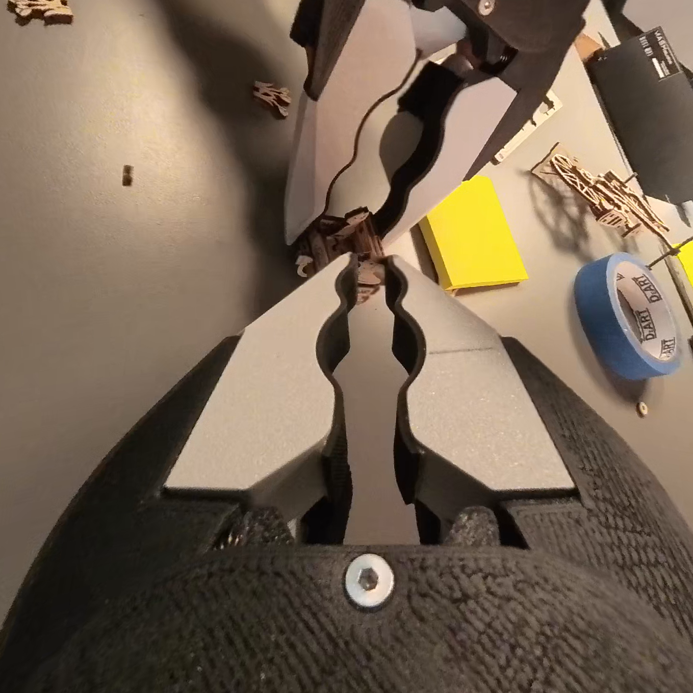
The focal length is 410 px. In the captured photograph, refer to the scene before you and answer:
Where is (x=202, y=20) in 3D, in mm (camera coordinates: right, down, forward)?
(-72, -166, 192)

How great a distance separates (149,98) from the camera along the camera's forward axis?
0.556 feet

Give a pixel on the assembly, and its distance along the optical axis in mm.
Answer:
[339,235], 181 mm

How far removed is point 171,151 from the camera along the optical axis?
169mm

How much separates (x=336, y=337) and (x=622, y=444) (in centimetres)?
6.3

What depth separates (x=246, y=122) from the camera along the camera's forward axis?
19.1 cm

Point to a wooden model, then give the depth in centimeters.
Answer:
(593,187), 31.1 centimeters

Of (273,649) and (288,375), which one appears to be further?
(288,375)

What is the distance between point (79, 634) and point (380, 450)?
0.14m

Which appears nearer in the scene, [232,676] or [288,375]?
[232,676]

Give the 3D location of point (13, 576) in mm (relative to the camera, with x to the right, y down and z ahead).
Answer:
(-87, 58, 123)

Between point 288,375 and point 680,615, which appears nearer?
point 680,615

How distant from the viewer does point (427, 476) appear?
0.240ft

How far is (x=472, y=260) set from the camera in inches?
9.23

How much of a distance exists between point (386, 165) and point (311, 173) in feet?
0.20

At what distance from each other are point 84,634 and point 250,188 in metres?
0.17

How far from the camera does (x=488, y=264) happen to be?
0.792 ft

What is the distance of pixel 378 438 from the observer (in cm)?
18.7

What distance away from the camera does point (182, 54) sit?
0.18 m
